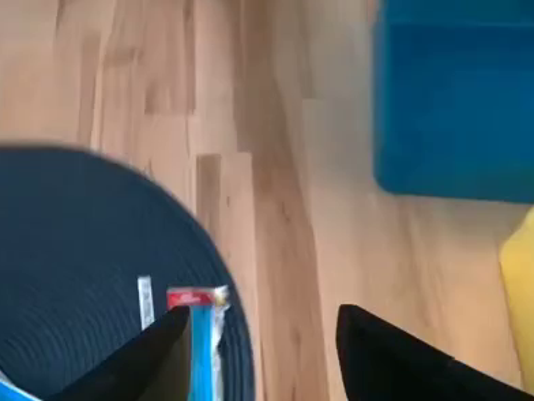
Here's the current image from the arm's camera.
Tell me how to nudge the arm so it's aiming right at the blue bar at (x=207, y=375). -> Left 2.0 cm, then down 11.5 cm.
Forward gap along the approach axis between gripper tips and the blue bar at (x=207, y=375)? -> 13.2 cm.
